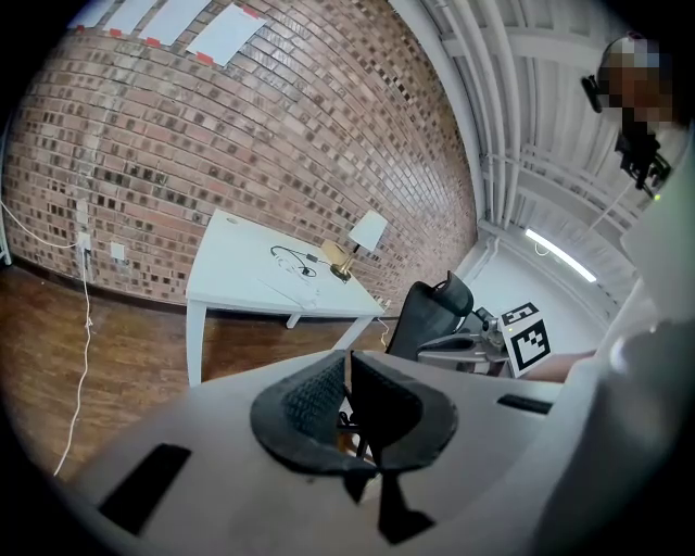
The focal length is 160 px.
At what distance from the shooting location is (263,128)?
551mm

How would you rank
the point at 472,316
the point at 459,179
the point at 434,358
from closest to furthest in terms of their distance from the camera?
the point at 434,358
the point at 459,179
the point at 472,316

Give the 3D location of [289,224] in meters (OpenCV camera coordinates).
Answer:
(-0.342, -0.281, 0.911)

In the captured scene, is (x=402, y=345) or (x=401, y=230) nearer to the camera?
(x=402, y=345)

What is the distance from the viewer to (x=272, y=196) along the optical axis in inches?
30.17

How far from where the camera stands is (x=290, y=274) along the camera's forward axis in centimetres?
53.9

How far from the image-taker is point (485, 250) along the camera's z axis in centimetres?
278.5

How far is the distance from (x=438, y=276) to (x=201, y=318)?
126.67 inches

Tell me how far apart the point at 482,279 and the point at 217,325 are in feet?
13.264

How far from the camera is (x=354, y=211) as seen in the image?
1.096 meters

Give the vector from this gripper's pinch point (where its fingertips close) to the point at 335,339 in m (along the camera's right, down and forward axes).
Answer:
(-0.136, 0.622, 1.456)

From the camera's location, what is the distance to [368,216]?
79.5 cm

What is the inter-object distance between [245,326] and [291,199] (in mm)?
961

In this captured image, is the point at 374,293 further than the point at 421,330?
Yes

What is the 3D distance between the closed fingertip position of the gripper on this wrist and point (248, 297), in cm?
36.9

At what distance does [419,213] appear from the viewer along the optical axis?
1.475 m

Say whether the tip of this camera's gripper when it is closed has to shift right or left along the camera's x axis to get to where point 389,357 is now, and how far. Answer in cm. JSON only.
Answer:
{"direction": "right", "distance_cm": 1.8}

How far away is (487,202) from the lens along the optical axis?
227.1 cm

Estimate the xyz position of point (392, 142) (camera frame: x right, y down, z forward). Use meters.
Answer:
(0.298, -0.863, 0.906)

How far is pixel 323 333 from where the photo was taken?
1535mm

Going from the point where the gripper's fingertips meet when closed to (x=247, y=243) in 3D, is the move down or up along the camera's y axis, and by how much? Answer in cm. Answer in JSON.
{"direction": "up", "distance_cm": 16.4}

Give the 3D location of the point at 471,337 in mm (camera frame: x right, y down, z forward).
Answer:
(200, 105, 217)

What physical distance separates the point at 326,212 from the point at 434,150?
1.098 meters

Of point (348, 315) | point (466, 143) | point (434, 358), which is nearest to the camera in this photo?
point (434, 358)

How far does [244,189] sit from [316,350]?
127.9cm

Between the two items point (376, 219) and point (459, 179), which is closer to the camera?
point (376, 219)

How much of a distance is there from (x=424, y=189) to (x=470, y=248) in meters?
2.691
